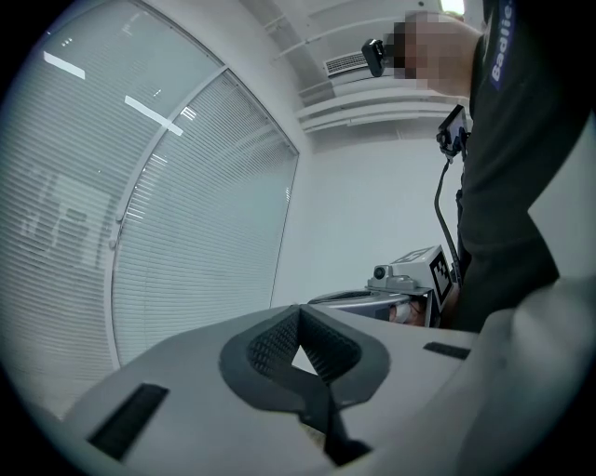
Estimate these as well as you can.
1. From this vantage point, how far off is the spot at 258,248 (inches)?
43 in
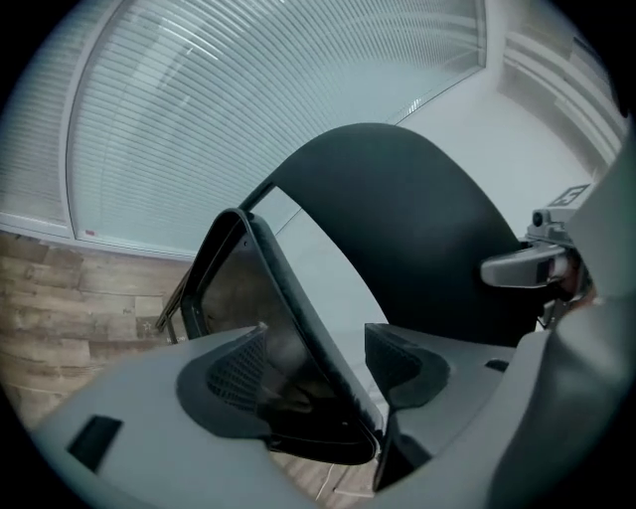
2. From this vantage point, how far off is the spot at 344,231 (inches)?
8 in
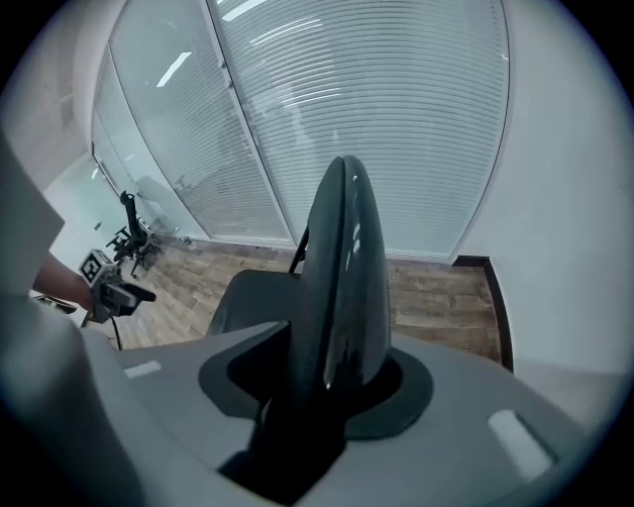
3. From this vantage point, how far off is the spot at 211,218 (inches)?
50 in
